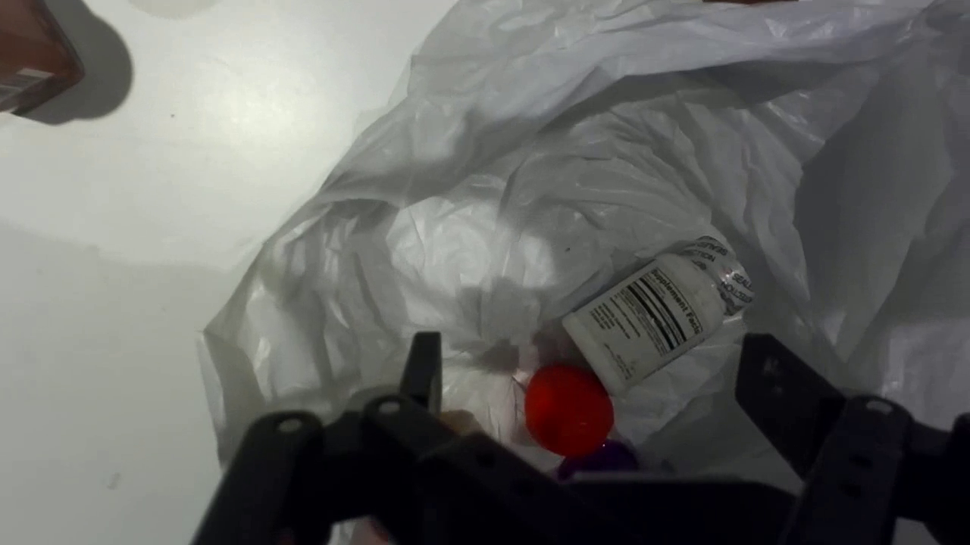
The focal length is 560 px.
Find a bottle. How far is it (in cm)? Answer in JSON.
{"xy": [661, 311], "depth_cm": 25.5}
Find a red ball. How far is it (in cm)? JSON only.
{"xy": [567, 398], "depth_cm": 26.9}
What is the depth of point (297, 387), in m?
0.194
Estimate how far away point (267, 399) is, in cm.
19.1
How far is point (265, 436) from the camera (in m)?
0.103
